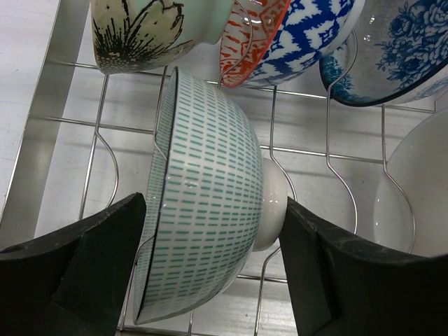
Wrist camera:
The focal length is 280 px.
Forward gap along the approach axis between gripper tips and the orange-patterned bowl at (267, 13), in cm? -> 12.6cm
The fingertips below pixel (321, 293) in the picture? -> no
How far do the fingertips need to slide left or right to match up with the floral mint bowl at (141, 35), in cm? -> left: 3.1cm
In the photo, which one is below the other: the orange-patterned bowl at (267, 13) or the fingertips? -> the fingertips
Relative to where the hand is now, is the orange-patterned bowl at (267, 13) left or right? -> right
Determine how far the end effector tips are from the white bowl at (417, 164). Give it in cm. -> 12.7cm
